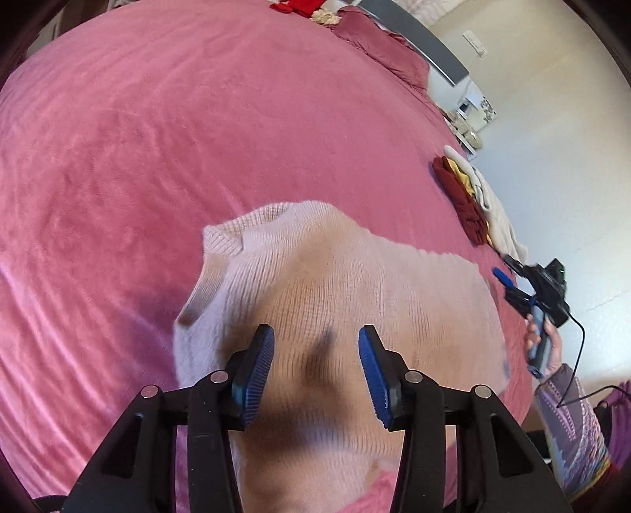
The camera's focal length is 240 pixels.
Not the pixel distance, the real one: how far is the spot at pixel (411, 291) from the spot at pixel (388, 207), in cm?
14.3 centimeters

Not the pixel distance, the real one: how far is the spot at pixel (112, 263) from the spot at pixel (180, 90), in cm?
23.6 centimeters

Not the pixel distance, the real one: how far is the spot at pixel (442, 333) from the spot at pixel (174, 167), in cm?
30.9 centimeters

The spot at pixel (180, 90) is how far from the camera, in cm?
20.9 centimeters

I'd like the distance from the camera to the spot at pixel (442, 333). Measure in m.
0.222 meters

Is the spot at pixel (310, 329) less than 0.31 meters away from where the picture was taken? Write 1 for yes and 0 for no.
1

